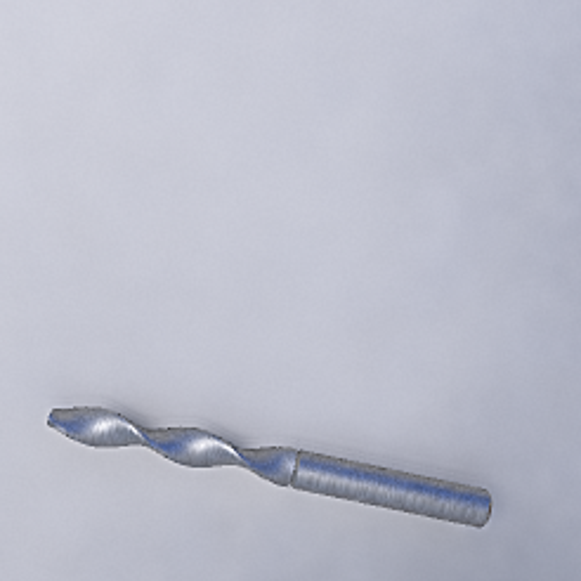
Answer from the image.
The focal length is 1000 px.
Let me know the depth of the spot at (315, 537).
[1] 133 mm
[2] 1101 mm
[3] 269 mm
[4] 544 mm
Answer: [3]
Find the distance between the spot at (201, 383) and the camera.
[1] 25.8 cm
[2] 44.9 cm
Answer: [1]
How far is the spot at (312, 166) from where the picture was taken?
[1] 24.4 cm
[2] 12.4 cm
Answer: [1]
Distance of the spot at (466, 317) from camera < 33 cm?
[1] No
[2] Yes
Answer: [2]
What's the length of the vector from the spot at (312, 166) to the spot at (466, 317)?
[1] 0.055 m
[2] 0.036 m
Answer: [1]
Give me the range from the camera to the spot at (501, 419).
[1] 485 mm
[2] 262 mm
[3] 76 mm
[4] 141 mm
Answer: [2]
